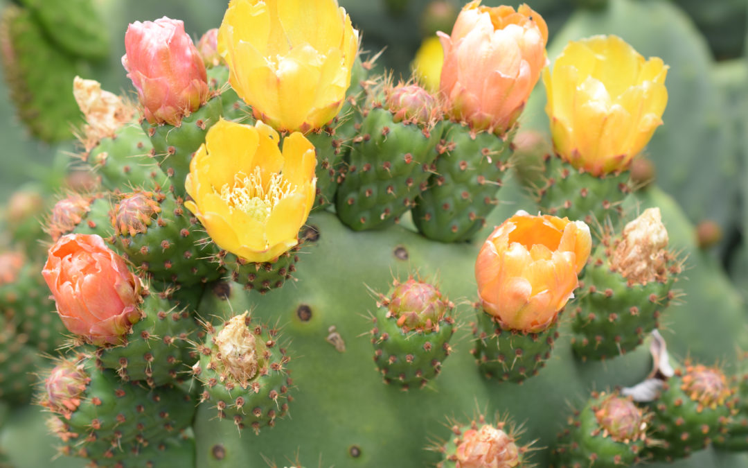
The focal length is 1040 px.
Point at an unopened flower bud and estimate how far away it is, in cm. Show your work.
Location: (165, 69)
Opposite edges: (147, 21), (181, 120)
Size in the image = sqrt((181 - 147)**2 + (120 - 21)**2) = 105 px
Physical size ~ 4.4 cm
Depth = focal length * physical size / size in the image = 1040 * 4.4 / 105 = 43.6 cm
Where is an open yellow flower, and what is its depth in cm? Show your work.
Location: (252, 188)
Opposite edges: (237, 123), (269, 260)
Size in the image = sqrt((269 - 237)**2 + (260 - 123)**2) = 141 px
Physical size ~ 5.7 cm
Depth = focal length * physical size / size in the image = 1040 * 5.7 / 141 = 42.0 cm
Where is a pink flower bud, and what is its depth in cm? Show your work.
Location: (92, 288)
Opposite edges: (62, 236), (122, 340)
Size in the image = sqrt((122 - 62)**2 + (340 - 236)**2) = 120 px
Physical size ~ 5.0 cm
Depth = focal length * physical size / size in the image = 1040 * 5.0 / 120 = 43.3 cm
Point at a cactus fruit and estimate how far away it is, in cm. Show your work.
Location: (109, 411)
Opposite edges: (41, 399), (186, 424)
Size in the image = sqrt((186 - 41)**2 + (424 - 399)**2) = 147 px
Physical size ~ 6.6 cm
Depth = focal length * physical size / size in the image = 1040 * 6.6 / 147 = 46.7 cm
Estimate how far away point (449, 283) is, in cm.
51.1
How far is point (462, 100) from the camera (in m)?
0.49
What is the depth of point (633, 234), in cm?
49.0
